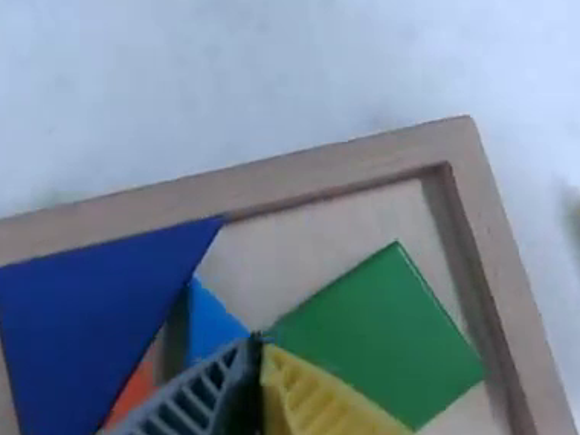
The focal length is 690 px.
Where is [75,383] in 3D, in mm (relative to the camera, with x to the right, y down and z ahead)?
(-42, 33, 136)

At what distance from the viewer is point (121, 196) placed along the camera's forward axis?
0.478 ft

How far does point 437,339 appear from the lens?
148 mm

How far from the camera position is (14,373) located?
0.441ft

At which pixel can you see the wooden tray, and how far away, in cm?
(269, 176), 15.3 cm

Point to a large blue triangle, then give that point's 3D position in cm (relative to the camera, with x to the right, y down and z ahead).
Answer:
(84, 315), at (-4.1, 2.0, 13.9)

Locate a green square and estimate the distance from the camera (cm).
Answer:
[379, 331], 14.7 cm

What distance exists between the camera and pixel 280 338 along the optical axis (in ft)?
0.471

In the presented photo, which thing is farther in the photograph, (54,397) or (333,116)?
(333,116)

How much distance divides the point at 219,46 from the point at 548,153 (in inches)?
3.41

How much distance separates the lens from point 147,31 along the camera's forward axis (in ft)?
0.539

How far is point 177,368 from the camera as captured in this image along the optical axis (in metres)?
0.140

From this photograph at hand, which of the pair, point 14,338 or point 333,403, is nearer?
point 333,403

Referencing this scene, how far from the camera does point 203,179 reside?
5.90 inches

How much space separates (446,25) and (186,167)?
3.02 inches

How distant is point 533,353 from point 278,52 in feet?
0.303

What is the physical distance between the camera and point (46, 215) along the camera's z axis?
0.142 meters

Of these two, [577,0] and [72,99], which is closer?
[72,99]

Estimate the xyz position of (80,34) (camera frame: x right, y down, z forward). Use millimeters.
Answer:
(-48, -42, 161)

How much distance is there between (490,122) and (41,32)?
109mm
